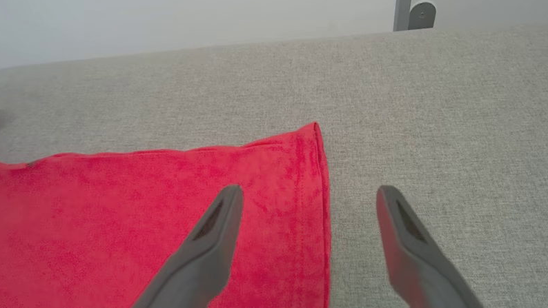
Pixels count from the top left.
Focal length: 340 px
* **the surface at (310, 84) z distance from camera:** 30cm
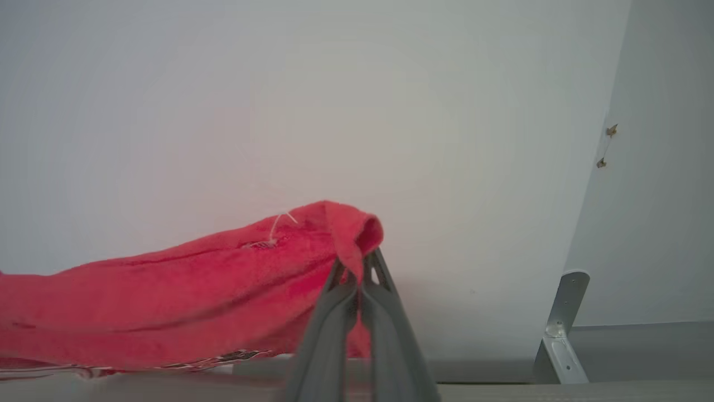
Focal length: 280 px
* **the surface at (286, 22) z distance from camera:** 22cm
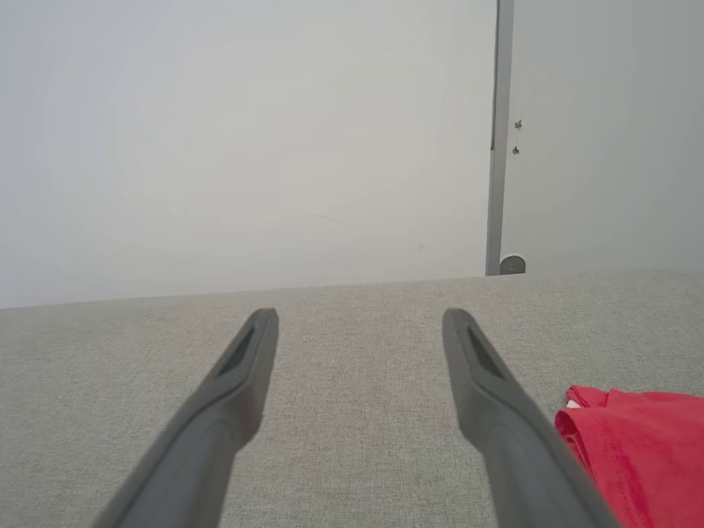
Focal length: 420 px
* **the surface at (32, 490) z distance from camera:** 28cm
